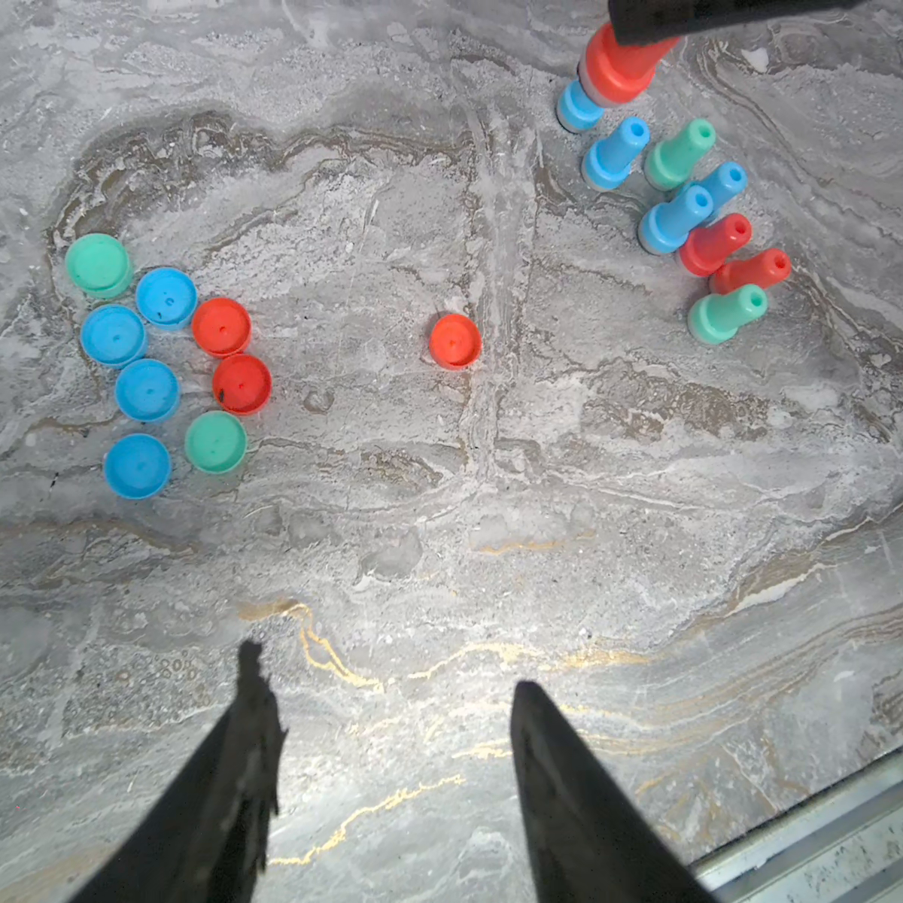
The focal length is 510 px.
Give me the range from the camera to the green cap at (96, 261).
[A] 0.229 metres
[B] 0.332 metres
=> A
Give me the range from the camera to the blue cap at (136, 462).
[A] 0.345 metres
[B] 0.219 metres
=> B
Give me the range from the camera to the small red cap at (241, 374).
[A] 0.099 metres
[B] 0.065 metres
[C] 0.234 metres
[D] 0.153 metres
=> C
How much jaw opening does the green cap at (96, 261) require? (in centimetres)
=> 3.0 centimetres
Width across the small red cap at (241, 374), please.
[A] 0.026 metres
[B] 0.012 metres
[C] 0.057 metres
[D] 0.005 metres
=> A
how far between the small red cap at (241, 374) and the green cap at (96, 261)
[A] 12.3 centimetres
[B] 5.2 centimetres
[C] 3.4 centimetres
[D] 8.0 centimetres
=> D
